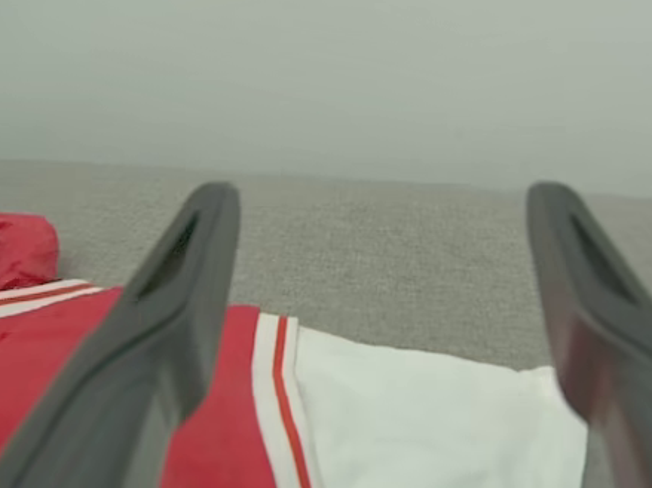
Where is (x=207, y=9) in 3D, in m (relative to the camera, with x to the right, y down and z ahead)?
(-0.098, -0.193, 0.589)

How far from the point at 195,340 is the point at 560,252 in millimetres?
47

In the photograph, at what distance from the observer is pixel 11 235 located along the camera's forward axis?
348 mm

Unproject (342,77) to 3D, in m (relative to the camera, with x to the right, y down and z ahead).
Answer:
(0.014, -0.140, 0.600)

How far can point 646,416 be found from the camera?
2.89 inches

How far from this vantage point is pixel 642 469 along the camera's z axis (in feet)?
0.23

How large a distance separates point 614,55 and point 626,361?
0.54m

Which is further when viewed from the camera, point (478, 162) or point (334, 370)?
point (478, 162)

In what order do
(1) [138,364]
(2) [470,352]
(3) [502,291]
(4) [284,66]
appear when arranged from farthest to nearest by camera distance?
(4) [284,66] > (3) [502,291] > (2) [470,352] > (1) [138,364]

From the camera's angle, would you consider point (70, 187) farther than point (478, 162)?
No

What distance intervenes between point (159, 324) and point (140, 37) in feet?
1.88

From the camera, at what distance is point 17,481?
70 mm

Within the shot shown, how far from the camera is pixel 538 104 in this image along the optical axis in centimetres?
58.5

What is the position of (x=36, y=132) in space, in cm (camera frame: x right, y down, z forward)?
(-26.5, -10.3, 67.6)

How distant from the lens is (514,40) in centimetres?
56.1

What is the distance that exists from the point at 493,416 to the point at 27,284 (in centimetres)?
21.1

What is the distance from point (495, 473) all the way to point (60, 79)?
54.2 cm

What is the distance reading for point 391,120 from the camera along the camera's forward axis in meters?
0.61

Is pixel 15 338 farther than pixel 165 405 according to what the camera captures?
Yes

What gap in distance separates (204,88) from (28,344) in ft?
1.32

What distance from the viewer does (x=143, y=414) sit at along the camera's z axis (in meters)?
0.08

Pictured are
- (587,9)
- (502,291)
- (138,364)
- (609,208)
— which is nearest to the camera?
(138,364)

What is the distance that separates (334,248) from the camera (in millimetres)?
389
